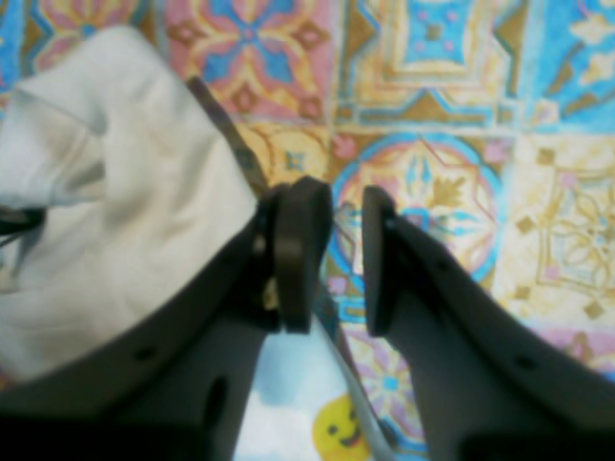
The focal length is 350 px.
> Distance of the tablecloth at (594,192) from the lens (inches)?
The camera is 6.0 inches from the tablecloth at (594,192).
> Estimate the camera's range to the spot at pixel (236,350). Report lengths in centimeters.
I'd estimate 7.9 centimeters.
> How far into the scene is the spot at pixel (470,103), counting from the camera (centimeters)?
The camera is 15.7 centimeters from the spot at pixel (470,103).
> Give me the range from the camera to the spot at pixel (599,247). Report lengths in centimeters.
Approximately 15.5 centimeters.
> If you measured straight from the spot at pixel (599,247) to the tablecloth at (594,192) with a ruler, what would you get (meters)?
About 0.026 meters.
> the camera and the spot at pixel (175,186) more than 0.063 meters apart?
yes
